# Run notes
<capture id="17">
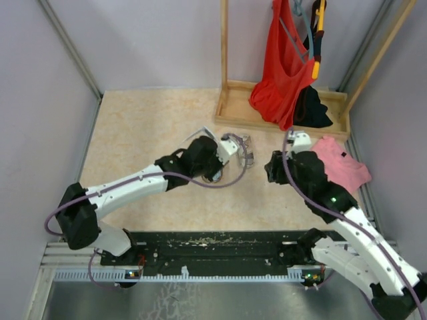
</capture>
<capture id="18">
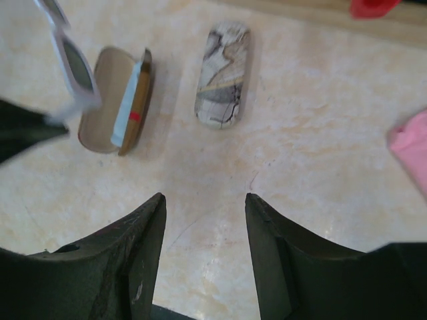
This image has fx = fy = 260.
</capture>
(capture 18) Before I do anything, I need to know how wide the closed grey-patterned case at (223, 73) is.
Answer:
59 mm
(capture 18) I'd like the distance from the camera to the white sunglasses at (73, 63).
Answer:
225 mm
